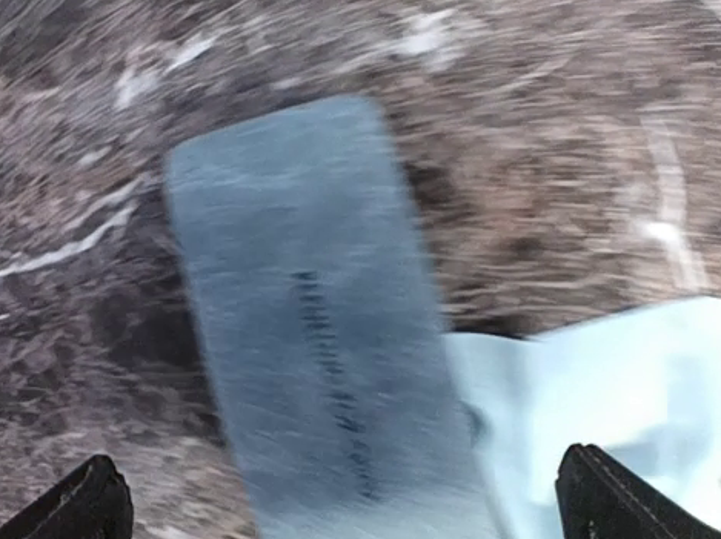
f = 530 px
Horizontally, the grey-blue case at (302,329) is offset from the gripper to the left.
Along the gripper's pointing direction, the grey-blue case at (302,329) lies ahead of the fingertips by 50 millimetres.
According to the wrist camera, the grey-blue case at (302,329) sits relative to the claw's center line at 2 millimetres up.
